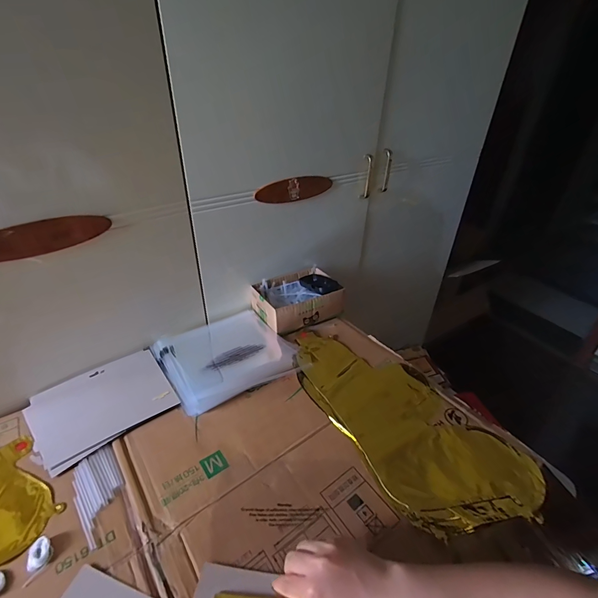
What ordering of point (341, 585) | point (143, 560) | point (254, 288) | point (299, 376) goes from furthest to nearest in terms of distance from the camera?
1. point (254, 288)
2. point (299, 376)
3. point (143, 560)
4. point (341, 585)

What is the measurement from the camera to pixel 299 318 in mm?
767

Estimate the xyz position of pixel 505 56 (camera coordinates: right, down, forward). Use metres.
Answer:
(0.619, -0.726, 1.034)

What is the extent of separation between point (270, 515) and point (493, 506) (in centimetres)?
31.3

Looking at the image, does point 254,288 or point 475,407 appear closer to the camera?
point 254,288

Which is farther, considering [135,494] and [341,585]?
[135,494]

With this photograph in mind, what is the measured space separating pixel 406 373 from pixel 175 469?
44.4cm

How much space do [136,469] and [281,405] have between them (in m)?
0.241

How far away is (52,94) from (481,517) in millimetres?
945

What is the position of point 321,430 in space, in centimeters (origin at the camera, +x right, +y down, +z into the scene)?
(3.7, 21.7, 56.9)

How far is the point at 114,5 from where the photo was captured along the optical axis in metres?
0.574

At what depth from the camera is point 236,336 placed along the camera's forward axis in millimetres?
832

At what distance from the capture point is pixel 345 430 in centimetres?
57.1

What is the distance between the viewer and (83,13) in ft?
1.849

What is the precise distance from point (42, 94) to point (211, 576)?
76.9 centimetres

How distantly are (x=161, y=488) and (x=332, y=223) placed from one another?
688mm

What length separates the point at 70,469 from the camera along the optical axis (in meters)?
0.505

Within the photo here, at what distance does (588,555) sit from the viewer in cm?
69.3

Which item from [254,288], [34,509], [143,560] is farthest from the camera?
[254,288]

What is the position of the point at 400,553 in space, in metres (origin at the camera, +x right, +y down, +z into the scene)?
(0.127, 0.318, 0.432)

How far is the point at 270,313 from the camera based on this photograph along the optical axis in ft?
2.445

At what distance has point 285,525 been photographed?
455 mm

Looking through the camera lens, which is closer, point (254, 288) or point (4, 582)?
point (4, 582)
